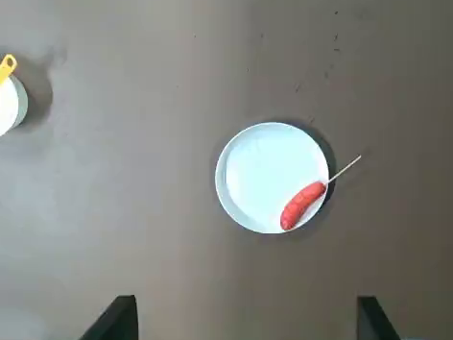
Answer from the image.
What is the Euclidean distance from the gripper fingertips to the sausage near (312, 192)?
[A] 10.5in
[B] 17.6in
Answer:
[B]
